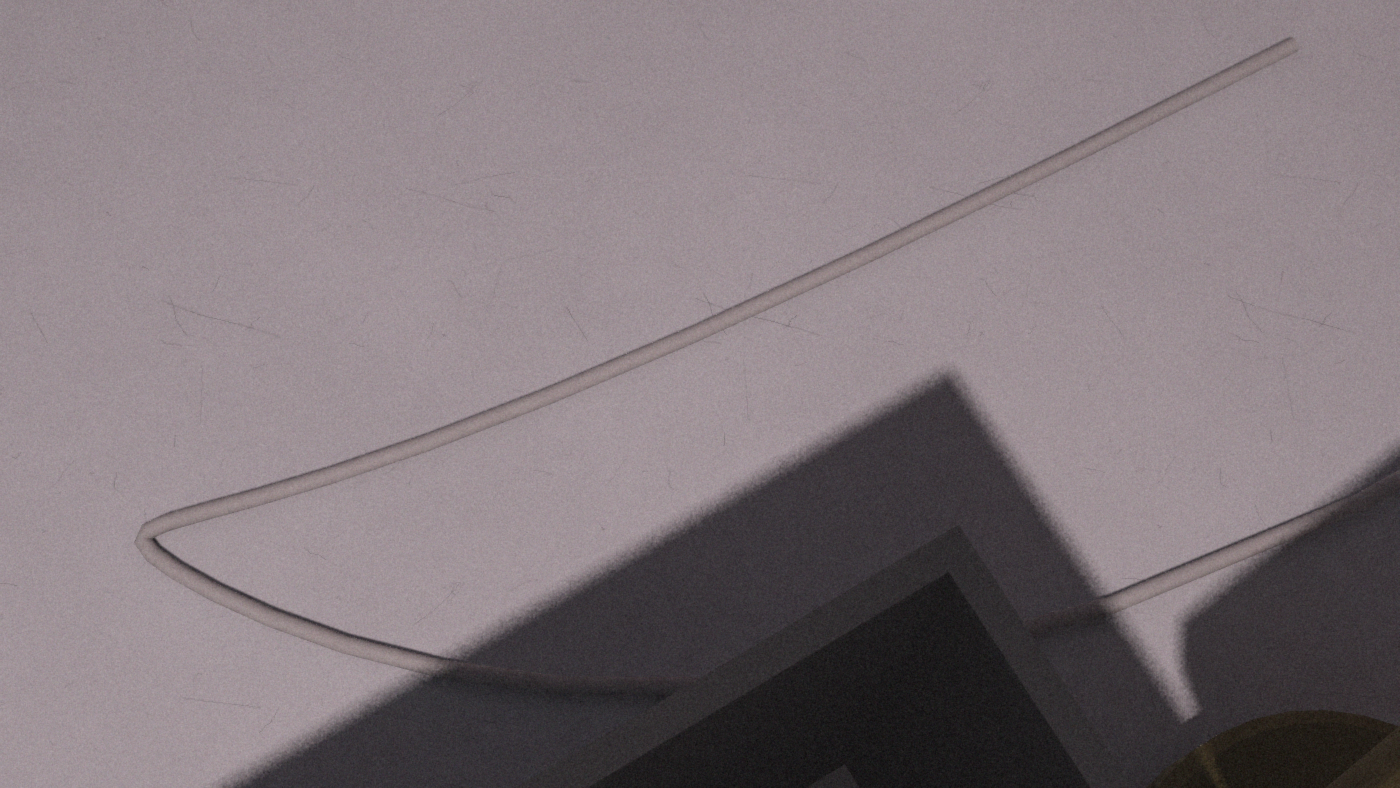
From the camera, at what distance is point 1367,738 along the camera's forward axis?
491 millimetres

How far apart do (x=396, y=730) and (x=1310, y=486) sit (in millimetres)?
272

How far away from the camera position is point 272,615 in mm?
531

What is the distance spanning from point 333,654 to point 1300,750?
0.263m

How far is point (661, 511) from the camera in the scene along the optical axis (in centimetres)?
54.7

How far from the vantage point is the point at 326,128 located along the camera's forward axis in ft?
1.926

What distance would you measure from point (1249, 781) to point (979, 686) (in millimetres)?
183

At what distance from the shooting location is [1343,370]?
563 millimetres

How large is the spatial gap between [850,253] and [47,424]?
0.243 metres

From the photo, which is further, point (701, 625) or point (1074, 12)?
point (1074, 12)

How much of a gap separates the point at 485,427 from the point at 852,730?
6.16 inches

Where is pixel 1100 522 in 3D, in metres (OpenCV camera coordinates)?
(0.116, 0.037, 0.547)

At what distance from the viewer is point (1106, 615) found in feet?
1.754

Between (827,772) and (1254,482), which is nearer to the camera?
(827,772)

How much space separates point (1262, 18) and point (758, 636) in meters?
0.258

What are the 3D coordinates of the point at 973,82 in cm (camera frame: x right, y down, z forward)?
(8.6, -9.8, 59.4)

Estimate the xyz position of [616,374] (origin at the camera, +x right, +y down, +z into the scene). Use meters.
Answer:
(-0.025, -0.006, 0.557)

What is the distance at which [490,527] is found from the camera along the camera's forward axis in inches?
21.45

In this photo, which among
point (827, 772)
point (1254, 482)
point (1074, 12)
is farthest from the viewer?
point (1074, 12)

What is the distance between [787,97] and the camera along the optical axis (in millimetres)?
592

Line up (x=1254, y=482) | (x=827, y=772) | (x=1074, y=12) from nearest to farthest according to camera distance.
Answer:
1. (x=827, y=772)
2. (x=1254, y=482)
3. (x=1074, y=12)

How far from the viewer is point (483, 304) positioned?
568 mm
